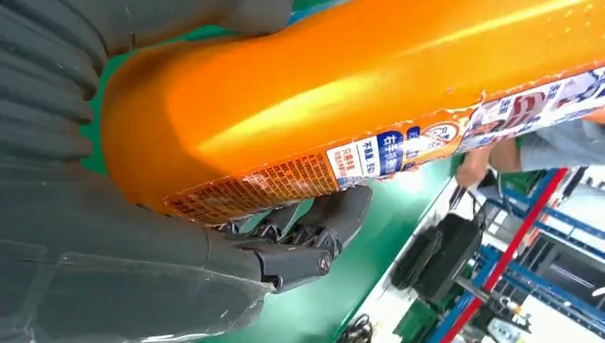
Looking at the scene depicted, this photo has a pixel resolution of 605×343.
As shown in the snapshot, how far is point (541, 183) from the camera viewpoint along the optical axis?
240.1 cm

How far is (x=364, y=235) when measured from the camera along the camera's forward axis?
59.9 centimetres

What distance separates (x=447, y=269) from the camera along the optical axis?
86.2cm

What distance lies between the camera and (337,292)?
639 mm

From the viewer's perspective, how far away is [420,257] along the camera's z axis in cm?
79.8

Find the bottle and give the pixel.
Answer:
(357, 93)
